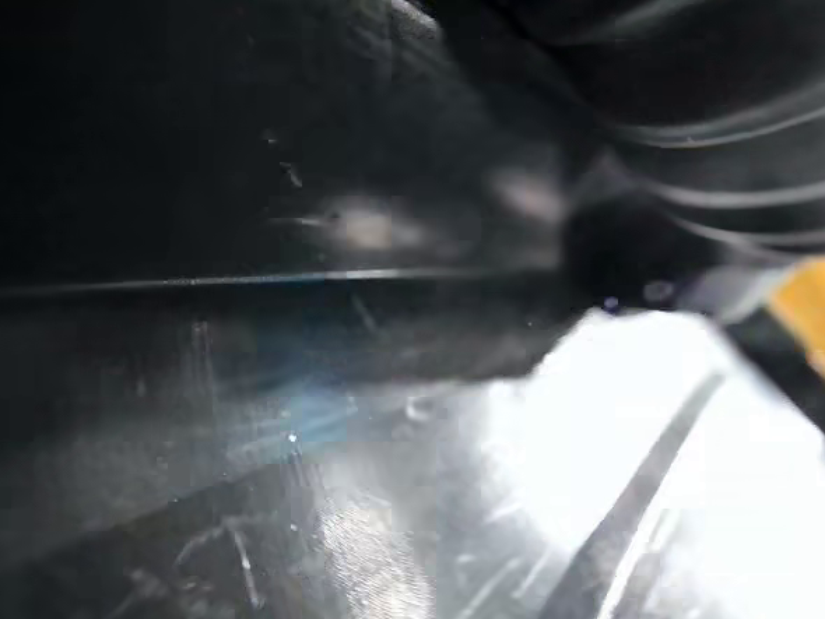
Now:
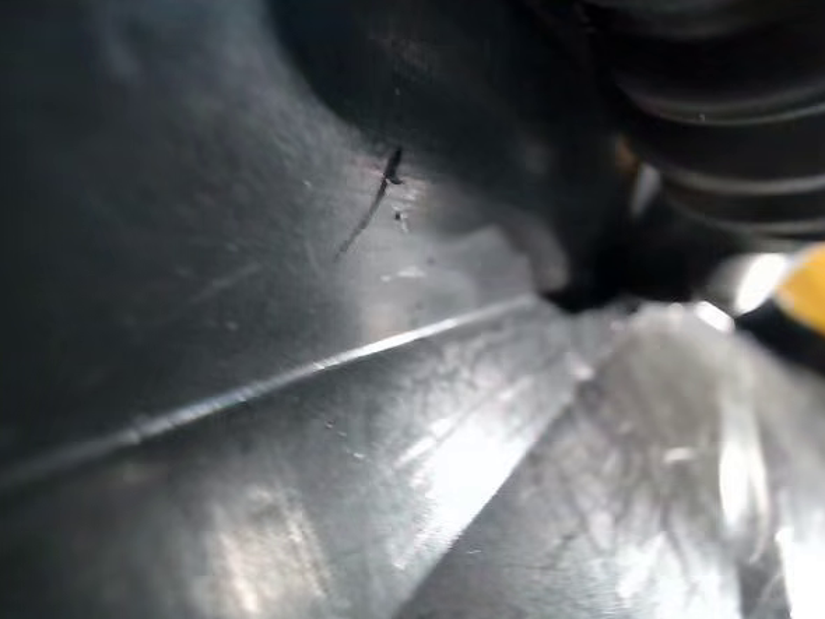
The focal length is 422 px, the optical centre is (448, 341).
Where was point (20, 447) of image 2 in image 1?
on the gripper
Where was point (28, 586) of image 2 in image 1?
on the gripper
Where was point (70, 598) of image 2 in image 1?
on the gripper
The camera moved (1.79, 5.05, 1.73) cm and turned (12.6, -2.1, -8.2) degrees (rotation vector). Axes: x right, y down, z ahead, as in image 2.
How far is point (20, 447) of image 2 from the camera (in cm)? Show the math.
Match in image 1: it moves with the camera, so can't triangulate
Depth by eye ~ 4.5 cm
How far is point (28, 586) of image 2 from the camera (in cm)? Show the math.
Match in image 1: it moves with the camera, so can't triangulate
Depth by eye ~ 3.9 cm
